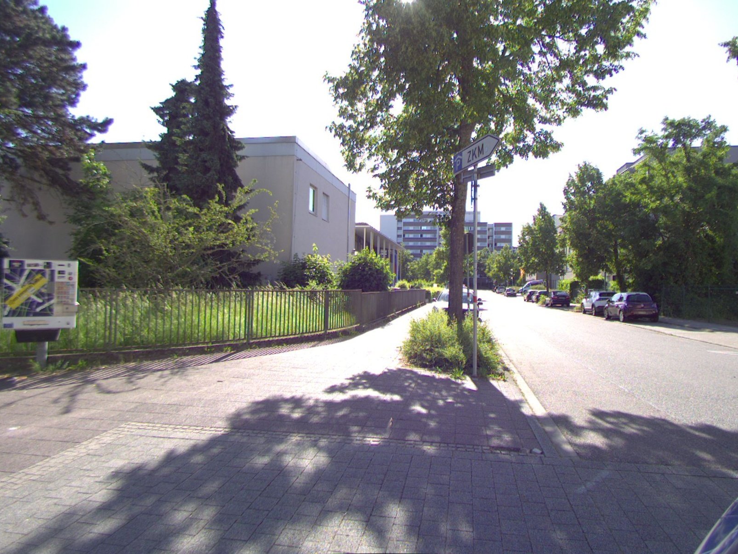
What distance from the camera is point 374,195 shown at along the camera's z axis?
12.0 m

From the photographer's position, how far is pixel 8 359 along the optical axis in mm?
7321

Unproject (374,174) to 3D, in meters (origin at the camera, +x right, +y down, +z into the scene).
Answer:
(0.13, -2.44, 11.35)

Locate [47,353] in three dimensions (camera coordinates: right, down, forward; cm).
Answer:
(-538, 123, 787)

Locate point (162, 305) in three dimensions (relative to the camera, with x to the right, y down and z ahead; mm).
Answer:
(-4383, 583, 9876)

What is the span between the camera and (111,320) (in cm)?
812

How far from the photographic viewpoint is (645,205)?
3035 centimetres

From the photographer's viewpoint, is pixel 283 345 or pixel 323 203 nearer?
pixel 283 345

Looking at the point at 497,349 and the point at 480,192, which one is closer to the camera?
the point at 480,192

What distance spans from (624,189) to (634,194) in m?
0.72

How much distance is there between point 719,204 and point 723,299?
18.1 ft

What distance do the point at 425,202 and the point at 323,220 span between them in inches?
573

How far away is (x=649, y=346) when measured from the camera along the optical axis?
1167 cm

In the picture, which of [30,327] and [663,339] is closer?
[30,327]

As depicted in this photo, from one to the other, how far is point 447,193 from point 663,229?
957 inches

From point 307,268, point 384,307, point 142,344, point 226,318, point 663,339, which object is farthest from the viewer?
point 307,268

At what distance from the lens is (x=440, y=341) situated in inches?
335

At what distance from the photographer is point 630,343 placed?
488 inches

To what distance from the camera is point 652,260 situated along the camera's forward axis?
26.6 m

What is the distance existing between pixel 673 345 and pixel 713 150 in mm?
20125

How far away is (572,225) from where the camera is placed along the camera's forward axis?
108 ft

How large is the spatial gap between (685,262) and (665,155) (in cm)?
628

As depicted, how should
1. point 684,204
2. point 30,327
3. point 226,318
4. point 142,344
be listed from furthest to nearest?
point 684,204 → point 226,318 → point 142,344 → point 30,327
